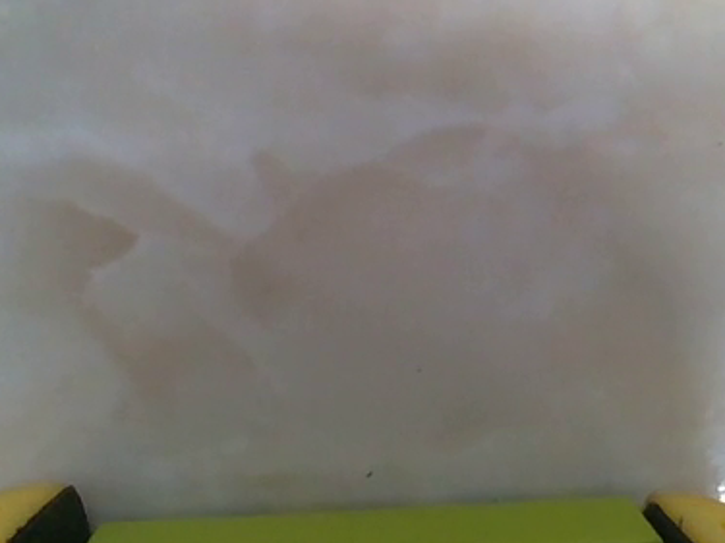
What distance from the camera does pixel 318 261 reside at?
0.089 m

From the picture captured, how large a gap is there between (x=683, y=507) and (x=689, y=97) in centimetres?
4.7

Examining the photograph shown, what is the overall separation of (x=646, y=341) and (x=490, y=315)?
0.064 feet

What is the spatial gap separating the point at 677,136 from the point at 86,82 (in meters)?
0.068

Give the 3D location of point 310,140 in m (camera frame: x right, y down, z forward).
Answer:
(-0.006, -0.015, 0.086)

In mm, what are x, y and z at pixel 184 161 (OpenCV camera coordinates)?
(-20, -13, 86)

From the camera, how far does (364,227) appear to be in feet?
0.290

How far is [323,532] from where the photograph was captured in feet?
0.292

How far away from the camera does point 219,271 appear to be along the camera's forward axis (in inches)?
3.51

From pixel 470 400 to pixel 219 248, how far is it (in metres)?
0.035

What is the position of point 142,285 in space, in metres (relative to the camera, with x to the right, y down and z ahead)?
(-0.026, 0.002, 0.089)

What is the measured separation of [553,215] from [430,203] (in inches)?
0.57

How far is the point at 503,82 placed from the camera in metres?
0.085

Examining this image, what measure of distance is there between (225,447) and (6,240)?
36mm

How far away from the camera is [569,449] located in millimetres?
95

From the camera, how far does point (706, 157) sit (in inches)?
3.46

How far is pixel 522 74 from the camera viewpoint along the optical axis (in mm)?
85

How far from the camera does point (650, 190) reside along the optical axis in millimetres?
88
